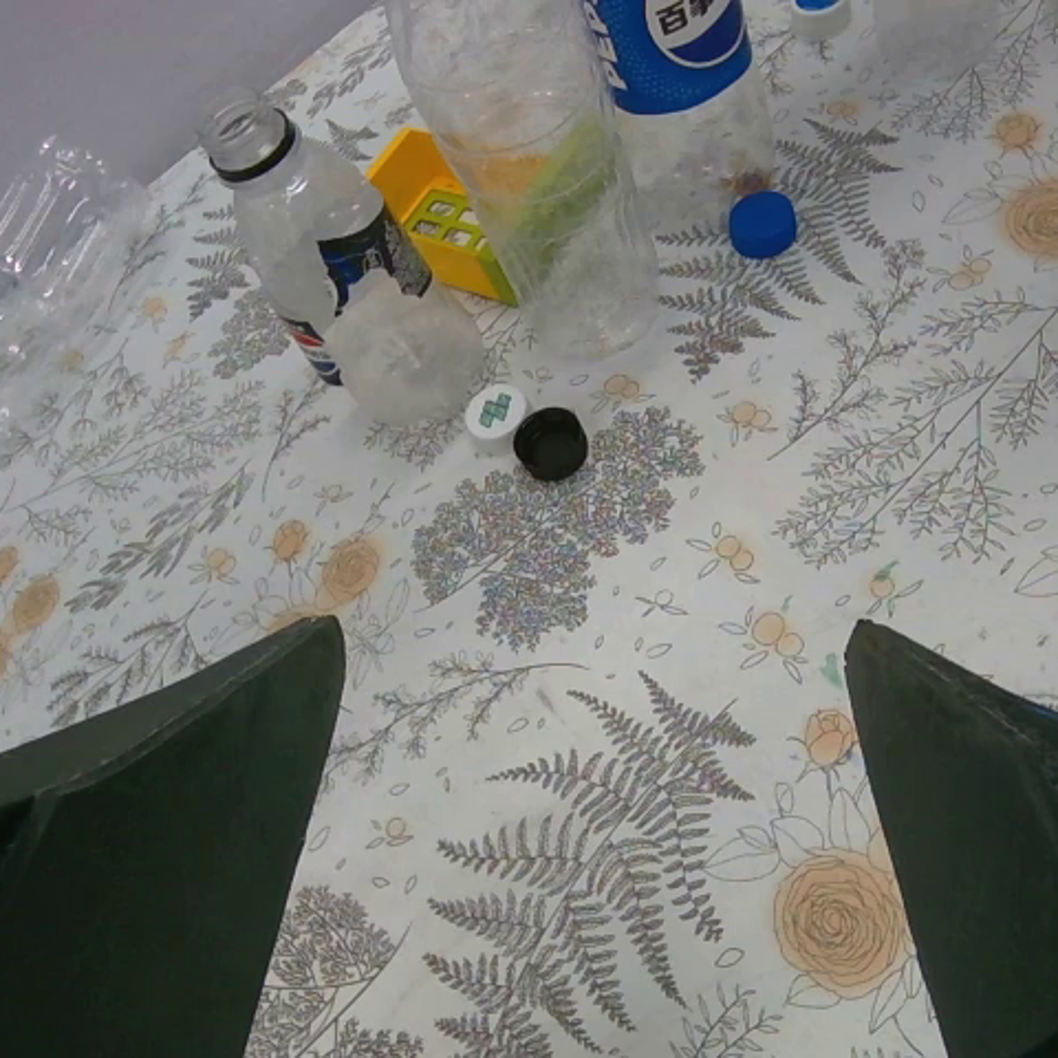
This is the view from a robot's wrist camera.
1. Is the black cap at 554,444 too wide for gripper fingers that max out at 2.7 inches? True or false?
False
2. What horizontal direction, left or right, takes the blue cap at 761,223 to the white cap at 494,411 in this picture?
Left
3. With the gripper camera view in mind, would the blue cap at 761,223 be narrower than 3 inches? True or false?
True
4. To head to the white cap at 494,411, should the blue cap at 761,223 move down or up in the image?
Down
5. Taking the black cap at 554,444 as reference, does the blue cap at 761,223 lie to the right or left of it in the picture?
Right
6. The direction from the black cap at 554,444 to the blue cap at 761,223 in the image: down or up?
Up
